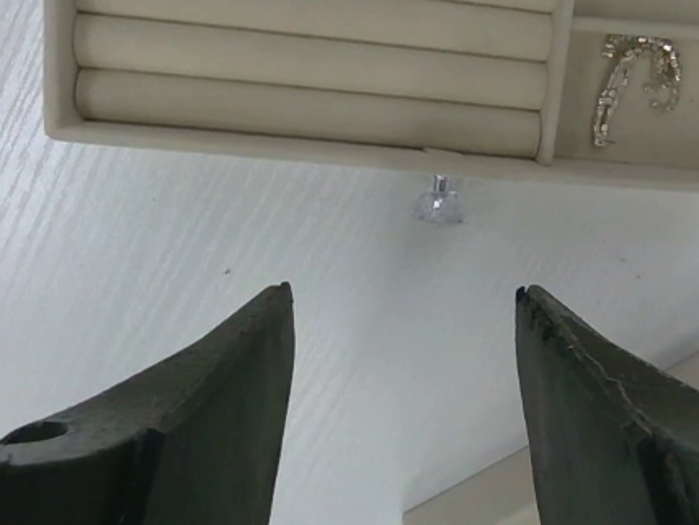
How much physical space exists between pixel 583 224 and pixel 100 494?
0.21 metres

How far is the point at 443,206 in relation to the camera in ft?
0.72

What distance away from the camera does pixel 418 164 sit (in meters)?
0.21

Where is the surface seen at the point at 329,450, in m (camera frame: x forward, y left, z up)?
(0.262, 0.007, -0.068)

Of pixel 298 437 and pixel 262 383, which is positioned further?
pixel 298 437

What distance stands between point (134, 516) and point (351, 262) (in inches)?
6.93

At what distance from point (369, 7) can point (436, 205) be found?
0.06 metres

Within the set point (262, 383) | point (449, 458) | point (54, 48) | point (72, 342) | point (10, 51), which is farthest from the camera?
point (449, 458)

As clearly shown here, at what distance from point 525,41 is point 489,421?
137 millimetres

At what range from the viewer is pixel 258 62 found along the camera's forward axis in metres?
0.20

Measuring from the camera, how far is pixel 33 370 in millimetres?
246

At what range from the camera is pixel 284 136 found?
0.21 metres

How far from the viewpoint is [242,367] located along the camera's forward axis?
10.5 cm

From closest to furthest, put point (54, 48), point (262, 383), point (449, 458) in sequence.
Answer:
point (262, 383)
point (54, 48)
point (449, 458)

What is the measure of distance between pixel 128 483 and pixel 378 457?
207 mm

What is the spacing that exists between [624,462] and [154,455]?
1.88 inches

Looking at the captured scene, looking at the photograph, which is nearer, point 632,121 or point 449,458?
point 632,121

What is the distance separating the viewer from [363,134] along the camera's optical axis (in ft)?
0.70

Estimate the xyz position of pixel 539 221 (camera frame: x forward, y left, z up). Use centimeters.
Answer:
(24.0, -6.6, 1.4)

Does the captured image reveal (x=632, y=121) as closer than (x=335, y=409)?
Yes

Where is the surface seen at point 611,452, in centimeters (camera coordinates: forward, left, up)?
(7.7, -2.9, -2.1)

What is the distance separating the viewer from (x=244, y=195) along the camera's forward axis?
232mm

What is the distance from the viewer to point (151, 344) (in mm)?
245
